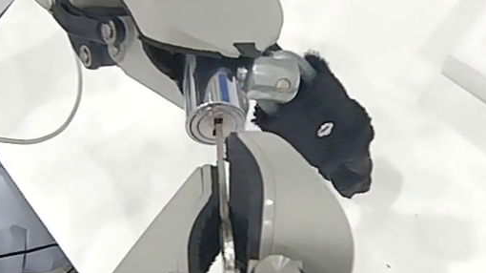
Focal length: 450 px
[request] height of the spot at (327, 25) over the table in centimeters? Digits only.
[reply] 0.0
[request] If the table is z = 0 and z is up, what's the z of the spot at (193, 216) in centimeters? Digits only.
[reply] 31.2
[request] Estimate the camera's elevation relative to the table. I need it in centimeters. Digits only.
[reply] 40.9
